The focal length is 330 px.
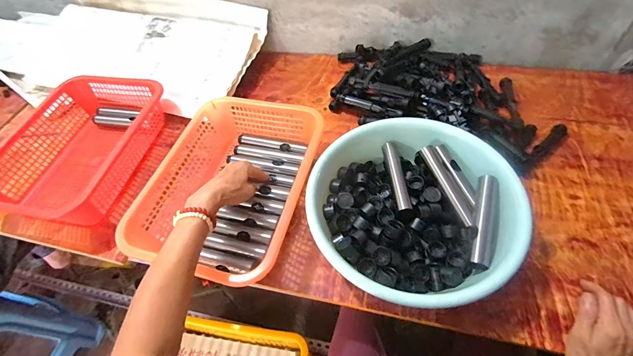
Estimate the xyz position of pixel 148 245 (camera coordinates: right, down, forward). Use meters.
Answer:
(-0.273, 0.110, 0.529)

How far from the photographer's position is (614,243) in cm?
49.5

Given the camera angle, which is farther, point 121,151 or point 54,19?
point 54,19

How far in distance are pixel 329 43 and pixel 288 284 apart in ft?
1.964

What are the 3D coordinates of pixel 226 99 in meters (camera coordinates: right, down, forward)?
(-0.177, -0.155, 0.641)

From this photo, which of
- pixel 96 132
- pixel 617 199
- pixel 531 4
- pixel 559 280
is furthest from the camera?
pixel 96 132

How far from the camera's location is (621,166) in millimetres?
569

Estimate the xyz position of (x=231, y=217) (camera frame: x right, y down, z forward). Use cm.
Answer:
(-13.8, 6.3, 52.9)

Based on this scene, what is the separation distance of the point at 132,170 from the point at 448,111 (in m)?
0.626

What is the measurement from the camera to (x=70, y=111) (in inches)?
28.77

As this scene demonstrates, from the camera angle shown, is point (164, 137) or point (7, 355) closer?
point (164, 137)

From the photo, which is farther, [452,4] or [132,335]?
[452,4]

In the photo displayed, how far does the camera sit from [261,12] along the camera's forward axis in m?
0.806

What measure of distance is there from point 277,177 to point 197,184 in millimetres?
163

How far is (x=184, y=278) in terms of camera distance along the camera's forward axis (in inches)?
14.38

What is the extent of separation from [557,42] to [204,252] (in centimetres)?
82.7

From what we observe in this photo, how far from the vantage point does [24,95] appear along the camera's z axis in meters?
0.805

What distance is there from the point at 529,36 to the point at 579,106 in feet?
0.594

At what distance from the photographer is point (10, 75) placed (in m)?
0.837

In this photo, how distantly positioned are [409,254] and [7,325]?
1088mm

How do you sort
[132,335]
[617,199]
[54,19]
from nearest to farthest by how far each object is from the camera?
[132,335] < [617,199] < [54,19]

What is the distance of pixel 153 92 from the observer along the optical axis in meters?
0.696

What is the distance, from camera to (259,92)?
778 millimetres
